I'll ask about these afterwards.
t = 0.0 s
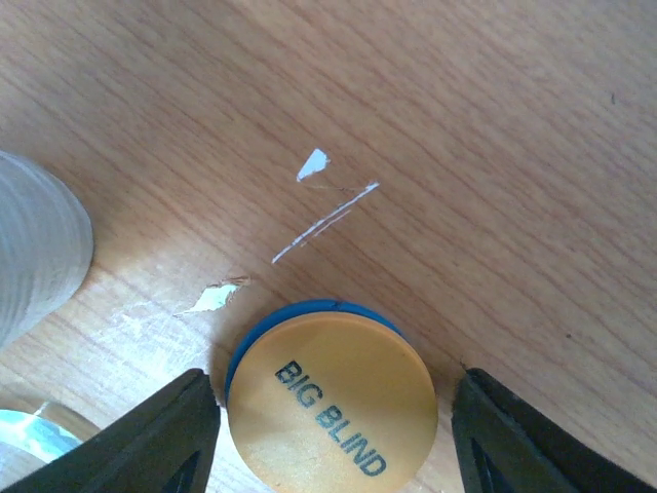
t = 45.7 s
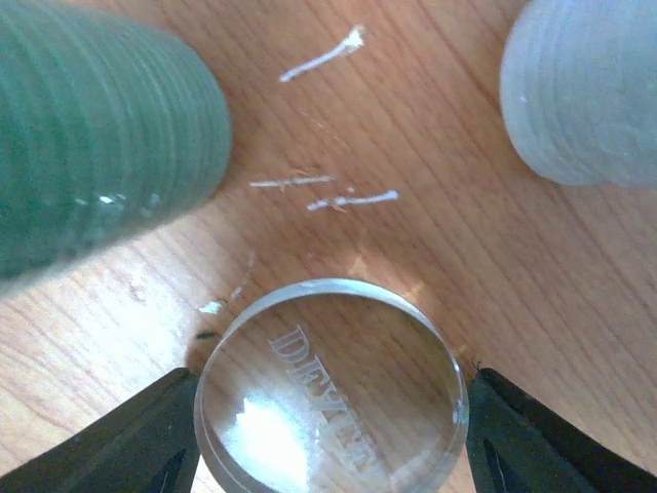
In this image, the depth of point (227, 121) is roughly 7.6 cm.
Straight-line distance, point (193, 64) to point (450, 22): 5.0 cm.
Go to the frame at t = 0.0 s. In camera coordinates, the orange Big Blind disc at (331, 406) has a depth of 9.0 cm.
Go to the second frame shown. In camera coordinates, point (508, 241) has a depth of 8.9 cm.
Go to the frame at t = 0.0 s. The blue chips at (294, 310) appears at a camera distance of 9.2 cm.
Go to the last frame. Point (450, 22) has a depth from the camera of 7.9 cm.
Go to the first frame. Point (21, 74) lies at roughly 8.8 cm from the camera.
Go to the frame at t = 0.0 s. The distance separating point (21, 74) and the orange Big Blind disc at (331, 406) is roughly 10.1 cm.
